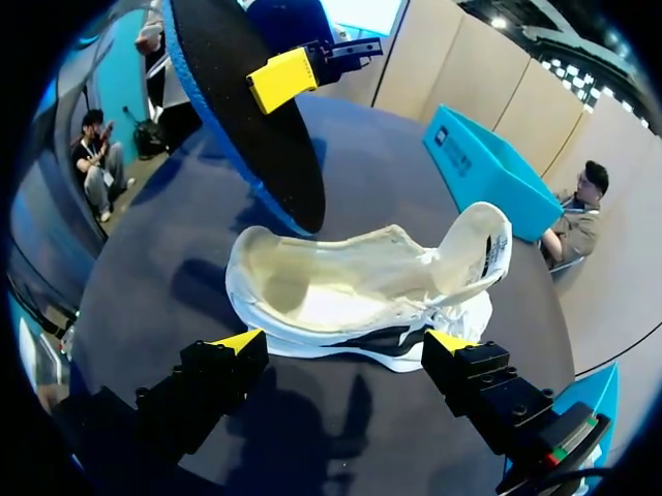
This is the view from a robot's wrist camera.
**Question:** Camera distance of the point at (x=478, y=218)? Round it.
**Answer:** About 13 cm

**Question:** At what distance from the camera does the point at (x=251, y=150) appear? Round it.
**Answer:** About 6 cm

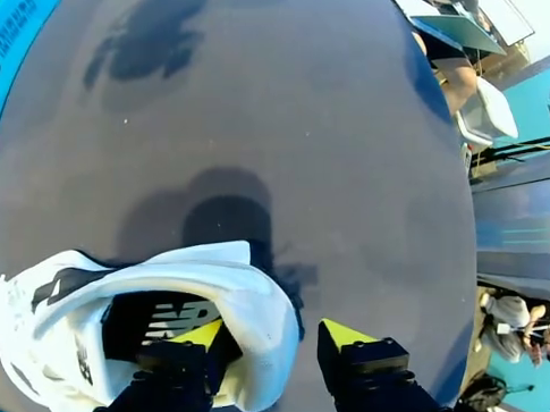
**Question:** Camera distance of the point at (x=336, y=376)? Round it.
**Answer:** About 7 cm

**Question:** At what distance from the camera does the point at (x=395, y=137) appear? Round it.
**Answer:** About 23 cm

